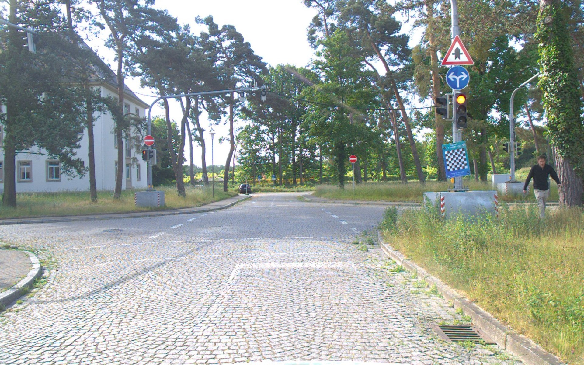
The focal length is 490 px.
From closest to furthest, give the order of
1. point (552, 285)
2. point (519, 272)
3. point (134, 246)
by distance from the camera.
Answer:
point (552, 285), point (519, 272), point (134, 246)

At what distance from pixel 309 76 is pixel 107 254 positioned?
33.0 m

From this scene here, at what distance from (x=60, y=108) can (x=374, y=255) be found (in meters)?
25.6

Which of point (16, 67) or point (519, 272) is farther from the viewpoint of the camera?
point (16, 67)

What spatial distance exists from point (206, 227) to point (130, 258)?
6.34 m

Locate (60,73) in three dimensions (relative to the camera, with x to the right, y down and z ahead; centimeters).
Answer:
(-1265, -540, 2627)

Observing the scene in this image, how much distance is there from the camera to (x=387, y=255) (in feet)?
34.5

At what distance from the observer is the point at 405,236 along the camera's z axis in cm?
1067

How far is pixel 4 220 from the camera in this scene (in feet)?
76.5

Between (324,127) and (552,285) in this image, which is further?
(324,127)

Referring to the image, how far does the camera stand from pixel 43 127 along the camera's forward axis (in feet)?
79.8

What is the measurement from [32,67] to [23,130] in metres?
3.51

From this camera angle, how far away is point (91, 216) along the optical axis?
25.2 meters

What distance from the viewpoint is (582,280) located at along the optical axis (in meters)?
5.62

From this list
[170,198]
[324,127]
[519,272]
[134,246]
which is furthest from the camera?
[324,127]

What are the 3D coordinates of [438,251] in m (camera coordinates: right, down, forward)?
(2.41, 1.17, 8.38)

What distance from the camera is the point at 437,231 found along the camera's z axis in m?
9.54

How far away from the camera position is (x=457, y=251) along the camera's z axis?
8.21 meters

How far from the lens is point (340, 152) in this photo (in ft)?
139

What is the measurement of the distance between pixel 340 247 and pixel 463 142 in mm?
27563

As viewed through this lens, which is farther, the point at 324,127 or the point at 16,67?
the point at 324,127

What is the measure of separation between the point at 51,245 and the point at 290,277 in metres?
9.50

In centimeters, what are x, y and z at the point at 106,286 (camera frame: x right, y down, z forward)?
(-300, 161, 773)
